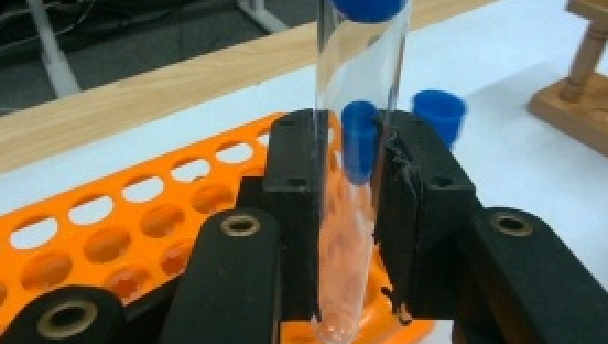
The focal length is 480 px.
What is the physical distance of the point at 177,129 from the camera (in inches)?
12.51

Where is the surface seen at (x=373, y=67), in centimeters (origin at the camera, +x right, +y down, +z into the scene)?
(0.9, -1.3, 6.1)

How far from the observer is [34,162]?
0.32 m

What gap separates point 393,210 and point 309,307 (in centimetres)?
2.2

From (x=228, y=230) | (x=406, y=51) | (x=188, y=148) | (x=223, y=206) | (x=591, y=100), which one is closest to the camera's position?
(x=228, y=230)

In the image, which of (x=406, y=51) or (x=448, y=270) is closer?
(x=448, y=270)

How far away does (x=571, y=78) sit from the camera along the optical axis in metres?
0.31

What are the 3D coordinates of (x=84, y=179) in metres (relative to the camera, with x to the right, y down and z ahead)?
(-0.128, 0.004, 0.280)

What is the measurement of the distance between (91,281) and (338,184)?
0.13 metres

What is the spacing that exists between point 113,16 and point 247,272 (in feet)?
6.60

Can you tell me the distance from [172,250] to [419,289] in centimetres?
12.8

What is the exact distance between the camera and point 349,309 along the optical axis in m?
0.10

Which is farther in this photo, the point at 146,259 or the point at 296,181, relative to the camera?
the point at 146,259

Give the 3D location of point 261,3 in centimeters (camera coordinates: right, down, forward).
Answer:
(-16.4, -64.2, 178.0)

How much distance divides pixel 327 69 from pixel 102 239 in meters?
0.16

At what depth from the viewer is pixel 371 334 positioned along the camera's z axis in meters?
0.17

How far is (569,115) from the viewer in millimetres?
313

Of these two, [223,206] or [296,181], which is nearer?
[296,181]

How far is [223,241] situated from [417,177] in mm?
33

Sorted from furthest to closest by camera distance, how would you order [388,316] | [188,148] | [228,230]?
[188,148] → [388,316] → [228,230]

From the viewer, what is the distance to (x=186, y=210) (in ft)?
0.66

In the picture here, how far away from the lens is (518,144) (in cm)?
31.2

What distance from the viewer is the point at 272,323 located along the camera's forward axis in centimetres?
5.4
